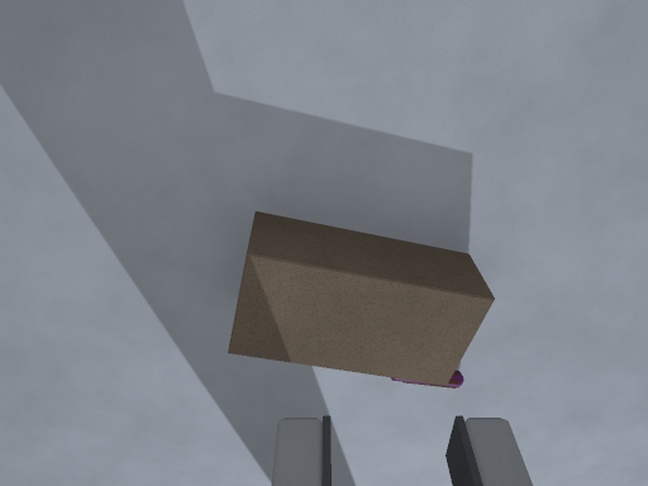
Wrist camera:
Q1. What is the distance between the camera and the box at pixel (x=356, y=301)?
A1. About 22.3 cm.

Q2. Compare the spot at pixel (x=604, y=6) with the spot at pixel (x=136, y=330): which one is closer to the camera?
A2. The spot at pixel (x=604, y=6).

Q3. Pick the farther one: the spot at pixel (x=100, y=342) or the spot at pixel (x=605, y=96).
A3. The spot at pixel (x=100, y=342).

